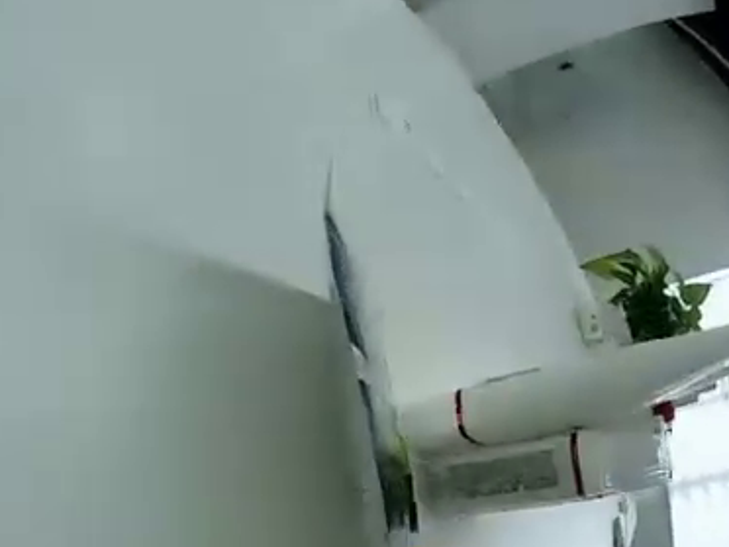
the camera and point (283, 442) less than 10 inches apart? yep
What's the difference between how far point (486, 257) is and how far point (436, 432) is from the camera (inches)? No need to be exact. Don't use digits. ten inches
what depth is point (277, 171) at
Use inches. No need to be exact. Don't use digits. eight inches
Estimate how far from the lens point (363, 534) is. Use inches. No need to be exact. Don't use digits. six inches
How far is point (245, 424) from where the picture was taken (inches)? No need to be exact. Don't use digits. five inches
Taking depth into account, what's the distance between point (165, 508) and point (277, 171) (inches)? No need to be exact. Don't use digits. six inches
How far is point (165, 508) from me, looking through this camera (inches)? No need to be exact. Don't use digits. four inches
